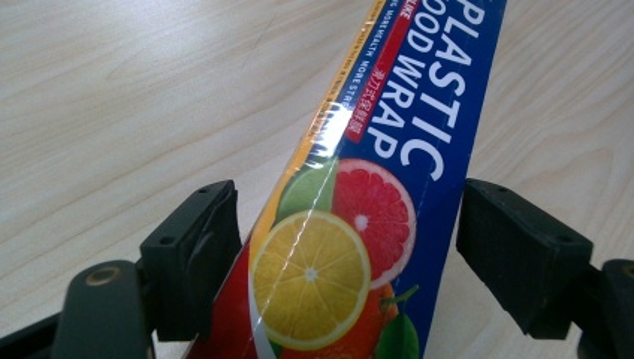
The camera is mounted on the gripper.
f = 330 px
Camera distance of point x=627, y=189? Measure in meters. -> approximately 0.169m
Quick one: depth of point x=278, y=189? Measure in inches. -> approximately 3.4in
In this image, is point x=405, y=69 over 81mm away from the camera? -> yes
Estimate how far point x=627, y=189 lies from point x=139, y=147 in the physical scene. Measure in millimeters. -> approximately 242mm
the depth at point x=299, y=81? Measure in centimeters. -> approximately 16.6cm
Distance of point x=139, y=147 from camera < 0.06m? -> no
